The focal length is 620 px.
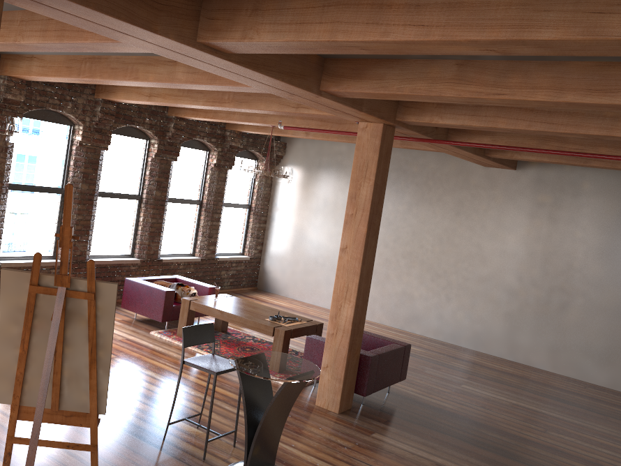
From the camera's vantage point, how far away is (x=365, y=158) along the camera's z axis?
6.47 meters

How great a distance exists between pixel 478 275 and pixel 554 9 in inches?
325

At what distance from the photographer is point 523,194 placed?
10161mm

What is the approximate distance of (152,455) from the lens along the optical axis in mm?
5023

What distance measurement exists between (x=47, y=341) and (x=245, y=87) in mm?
2796

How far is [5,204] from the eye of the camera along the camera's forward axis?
817 centimetres

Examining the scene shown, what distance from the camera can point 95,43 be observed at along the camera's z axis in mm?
4400

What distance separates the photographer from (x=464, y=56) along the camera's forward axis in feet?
14.1

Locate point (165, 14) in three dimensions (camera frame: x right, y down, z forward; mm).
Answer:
(-860, -1293, 3580)

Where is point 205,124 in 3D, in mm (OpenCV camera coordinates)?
(-1872, -1934, 10900)

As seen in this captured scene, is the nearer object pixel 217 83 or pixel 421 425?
pixel 217 83

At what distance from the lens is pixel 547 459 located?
630 cm

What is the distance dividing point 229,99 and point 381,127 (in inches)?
84.0

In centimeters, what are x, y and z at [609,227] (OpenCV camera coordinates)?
(452, -9, 947)

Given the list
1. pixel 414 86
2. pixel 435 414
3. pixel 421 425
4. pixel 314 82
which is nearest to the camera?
pixel 414 86

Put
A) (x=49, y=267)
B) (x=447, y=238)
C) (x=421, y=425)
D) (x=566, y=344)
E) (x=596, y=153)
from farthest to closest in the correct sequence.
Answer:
1. (x=447, y=238)
2. (x=566, y=344)
3. (x=49, y=267)
4. (x=421, y=425)
5. (x=596, y=153)

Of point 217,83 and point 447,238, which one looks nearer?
point 217,83

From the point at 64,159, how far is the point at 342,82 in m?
5.57

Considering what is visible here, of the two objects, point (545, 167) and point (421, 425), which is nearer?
point (421, 425)

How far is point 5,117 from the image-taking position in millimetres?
5342

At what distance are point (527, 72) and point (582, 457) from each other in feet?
14.2

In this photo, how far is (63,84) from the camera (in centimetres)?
845

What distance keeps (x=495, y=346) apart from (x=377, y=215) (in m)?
4.90
